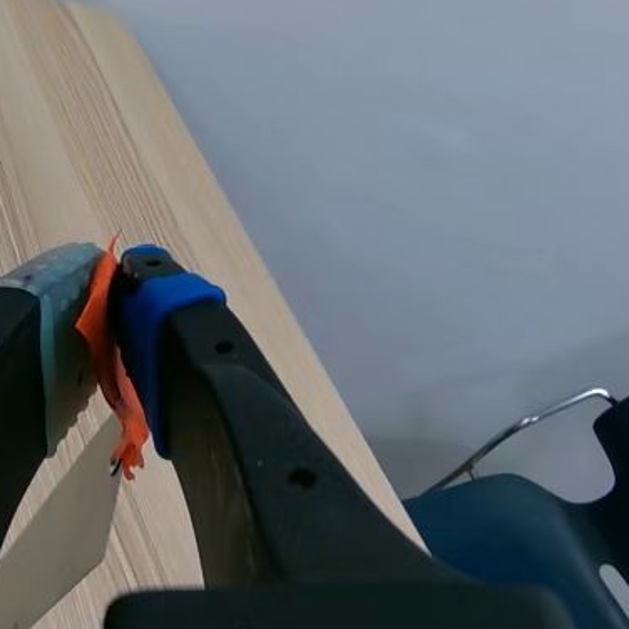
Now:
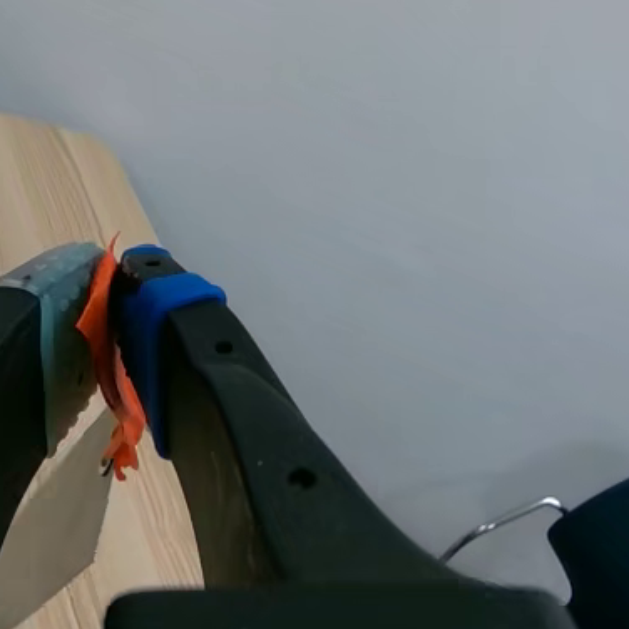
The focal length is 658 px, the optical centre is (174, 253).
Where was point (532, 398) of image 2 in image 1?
[584, 287]
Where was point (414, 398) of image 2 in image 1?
[456, 291]
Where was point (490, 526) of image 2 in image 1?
[534, 418]
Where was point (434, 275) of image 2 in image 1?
[485, 156]
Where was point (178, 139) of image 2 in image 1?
[200, 10]
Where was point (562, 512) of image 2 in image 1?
[611, 403]
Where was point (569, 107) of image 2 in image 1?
out of view
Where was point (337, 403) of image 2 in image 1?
[374, 298]
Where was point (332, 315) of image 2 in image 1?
[370, 204]
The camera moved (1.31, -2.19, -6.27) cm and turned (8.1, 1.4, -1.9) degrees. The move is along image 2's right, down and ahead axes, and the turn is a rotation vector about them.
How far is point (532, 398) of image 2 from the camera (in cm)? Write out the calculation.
Match in image 1: (584, 287)
Lens distortion: too large to triangulate
Estimated depth ≈ 95.4 cm
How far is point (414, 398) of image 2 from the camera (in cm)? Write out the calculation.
Match in image 1: (456, 291)
Lens distortion: small
Corrected for the turn = (456, 291) rotated by (-8.1, -1.4, 1.9) degrees = (439, 394)
Parallax in x = 439 - 414 = 25 px
Pixels from centre = 439 - 174 = 265 px
Depth = (focal length * move right - pixels from centre * move ahead) / parallax = (658 * 1.31 - 265 * (-6.27)) / 25 = (861.98 - (-1661.55)) / 25 = 2523.53 / 25 = 100.9 cm
